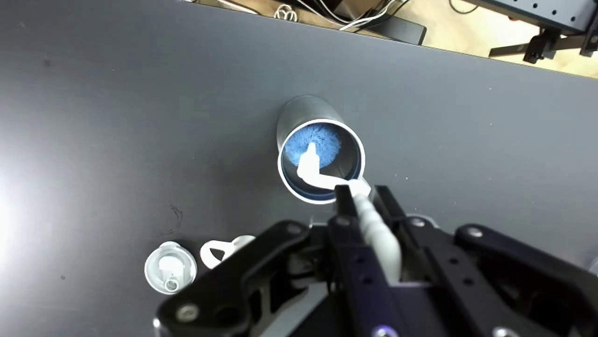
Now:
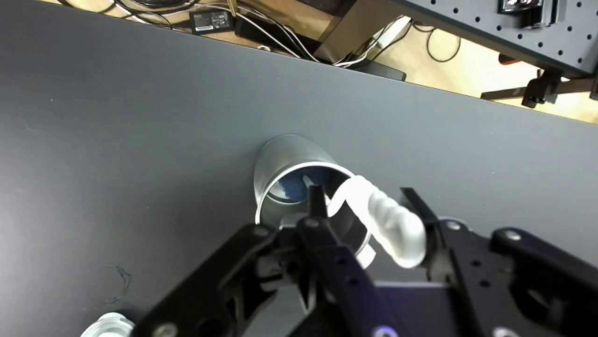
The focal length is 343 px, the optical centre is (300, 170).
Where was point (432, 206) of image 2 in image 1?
[433, 155]
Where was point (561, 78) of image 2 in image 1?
[560, 35]
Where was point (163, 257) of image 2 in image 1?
[207, 198]
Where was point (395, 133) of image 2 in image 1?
[400, 91]
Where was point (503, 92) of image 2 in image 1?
[509, 48]
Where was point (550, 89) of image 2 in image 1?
[549, 46]
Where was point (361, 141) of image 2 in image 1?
[370, 99]
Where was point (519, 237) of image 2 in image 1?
on the gripper
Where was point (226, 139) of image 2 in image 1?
[254, 100]
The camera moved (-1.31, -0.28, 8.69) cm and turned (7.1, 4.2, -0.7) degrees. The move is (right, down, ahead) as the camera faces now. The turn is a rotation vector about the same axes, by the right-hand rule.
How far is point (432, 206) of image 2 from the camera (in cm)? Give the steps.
Match in image 1: (433, 155)
Lens distortion: small
Without the rotation = (433, 155) rotated by (-7.1, -4.2, 0.7) degrees = (405, 199)
Shift in x = 405 - 432 = -27 px
Pixels from centre = 405 - 300 = 105 px
Depth = (focal length * move right - pixels from centre * move ahead) / shift = (343 * (-1.31) - 105 * 8.69) / (-27) = (-449.33 - 912.45) / (-27) = -1361.78 / (-27) = 50.4 cm
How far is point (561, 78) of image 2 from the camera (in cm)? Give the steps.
Match in image 1: (560, 35)
Lens distortion: small
Without the rotation = (560, 35) rotated by (-7.1, -4.2, 0.7) degrees = (515, 90)
Shift in x = 515 - 561 = -46 px
Pixels from centre = 515 - 300 = 215 px
Depth = (focal length * move right - pixels from centre * move ahead) / shift = (343 * (-1.31) - 215 * 8.69) / (-46) = (-449.33 - 1868.35) / (-46) = -2317.68 / (-46) = 50.4 cm
